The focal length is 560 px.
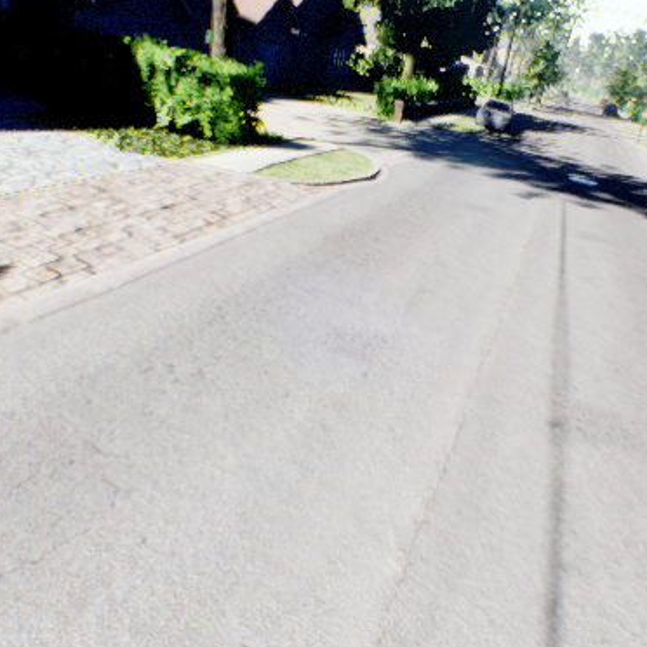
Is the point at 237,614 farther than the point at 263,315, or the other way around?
the point at 263,315

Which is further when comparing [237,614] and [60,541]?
[60,541]

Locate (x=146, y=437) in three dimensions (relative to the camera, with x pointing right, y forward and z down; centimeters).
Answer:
(-137, 495, 87)

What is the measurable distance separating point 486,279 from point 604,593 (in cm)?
568

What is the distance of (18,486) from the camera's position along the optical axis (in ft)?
14.5

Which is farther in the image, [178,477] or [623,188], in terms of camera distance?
[623,188]

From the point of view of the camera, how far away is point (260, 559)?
4041 mm

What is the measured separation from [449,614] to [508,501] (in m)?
1.20

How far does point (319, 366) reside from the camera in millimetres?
6136

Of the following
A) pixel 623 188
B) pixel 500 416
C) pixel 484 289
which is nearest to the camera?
pixel 500 416

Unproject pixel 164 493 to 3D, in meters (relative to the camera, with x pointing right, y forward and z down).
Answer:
(-1.10, 4.46, 1.17)

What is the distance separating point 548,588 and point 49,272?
20.7ft

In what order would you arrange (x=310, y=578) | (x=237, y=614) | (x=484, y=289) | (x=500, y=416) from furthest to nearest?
(x=484, y=289) > (x=500, y=416) > (x=310, y=578) > (x=237, y=614)

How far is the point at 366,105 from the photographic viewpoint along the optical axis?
30650mm

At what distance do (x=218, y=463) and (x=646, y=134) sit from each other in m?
56.0

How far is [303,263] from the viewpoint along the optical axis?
855 centimetres

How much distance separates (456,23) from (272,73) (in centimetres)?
1220

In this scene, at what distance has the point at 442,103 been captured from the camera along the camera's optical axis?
105 feet

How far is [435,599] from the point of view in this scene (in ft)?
12.7

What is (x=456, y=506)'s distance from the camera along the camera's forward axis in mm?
4572

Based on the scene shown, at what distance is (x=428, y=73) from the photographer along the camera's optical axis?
3979cm

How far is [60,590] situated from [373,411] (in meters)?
2.75

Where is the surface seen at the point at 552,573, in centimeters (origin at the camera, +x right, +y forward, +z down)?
(166, 409, 176)
